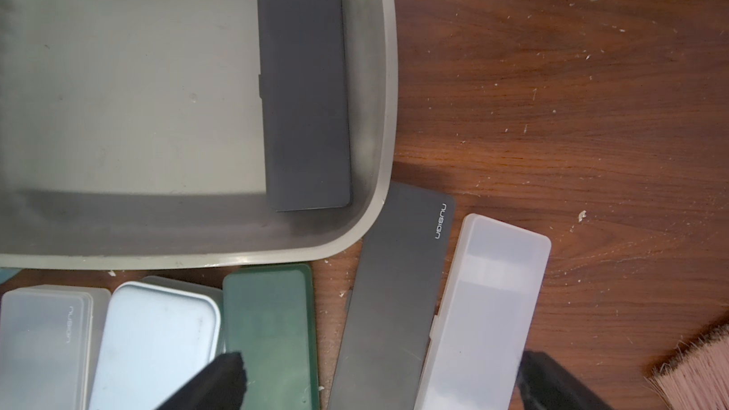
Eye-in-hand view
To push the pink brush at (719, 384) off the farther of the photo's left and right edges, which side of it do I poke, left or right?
right
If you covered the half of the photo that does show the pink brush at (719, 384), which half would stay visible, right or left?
left
